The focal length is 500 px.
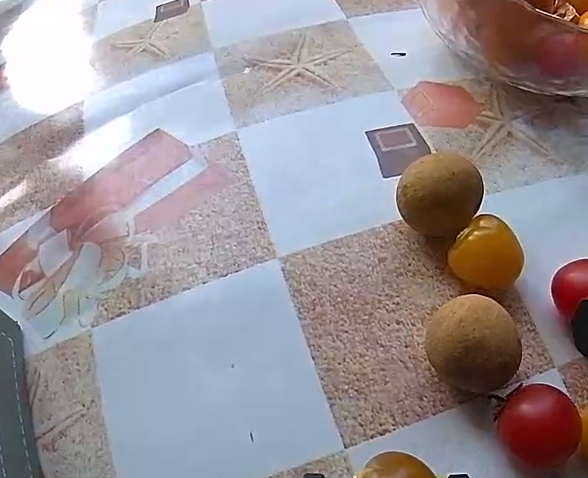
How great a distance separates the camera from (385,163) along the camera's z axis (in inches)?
6.99

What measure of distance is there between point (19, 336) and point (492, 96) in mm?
204

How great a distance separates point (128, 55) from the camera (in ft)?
0.810

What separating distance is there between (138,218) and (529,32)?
0.153m

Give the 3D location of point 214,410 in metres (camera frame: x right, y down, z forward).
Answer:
(-0.024, 0.047, 0.135)

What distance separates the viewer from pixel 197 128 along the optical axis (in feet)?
0.663

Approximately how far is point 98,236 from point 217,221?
0.047 metres

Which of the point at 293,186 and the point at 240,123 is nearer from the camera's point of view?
the point at 293,186

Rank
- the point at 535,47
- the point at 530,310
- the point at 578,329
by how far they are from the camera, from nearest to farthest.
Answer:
1. the point at 578,329
2. the point at 530,310
3. the point at 535,47

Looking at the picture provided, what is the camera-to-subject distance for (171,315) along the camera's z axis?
155 mm

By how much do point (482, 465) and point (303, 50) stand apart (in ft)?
0.624

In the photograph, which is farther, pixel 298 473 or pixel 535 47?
pixel 535 47

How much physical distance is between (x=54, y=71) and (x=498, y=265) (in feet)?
0.839

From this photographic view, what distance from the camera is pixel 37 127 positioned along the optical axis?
226 millimetres

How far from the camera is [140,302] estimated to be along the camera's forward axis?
0.522 ft

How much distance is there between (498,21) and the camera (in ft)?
0.524

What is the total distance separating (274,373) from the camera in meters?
0.139

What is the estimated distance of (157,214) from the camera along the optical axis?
179 millimetres

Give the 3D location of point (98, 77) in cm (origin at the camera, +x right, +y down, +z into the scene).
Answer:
(-10.3, -8.8, 24.0)

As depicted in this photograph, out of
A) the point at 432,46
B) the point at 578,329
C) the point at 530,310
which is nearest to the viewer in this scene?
the point at 578,329

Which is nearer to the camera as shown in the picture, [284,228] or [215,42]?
[284,228]

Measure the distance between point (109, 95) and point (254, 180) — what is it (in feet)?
0.341

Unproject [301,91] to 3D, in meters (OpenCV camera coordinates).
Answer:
(0.001, -0.063, 0.207)
